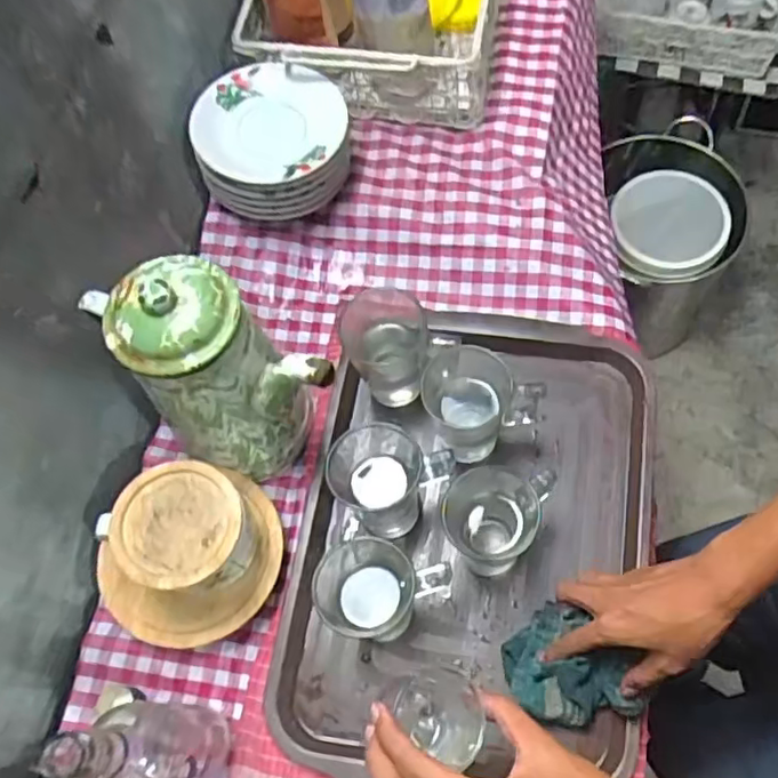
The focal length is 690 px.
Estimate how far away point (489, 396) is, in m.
0.561
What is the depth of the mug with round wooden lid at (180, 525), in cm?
55.0
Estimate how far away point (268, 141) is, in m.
0.647
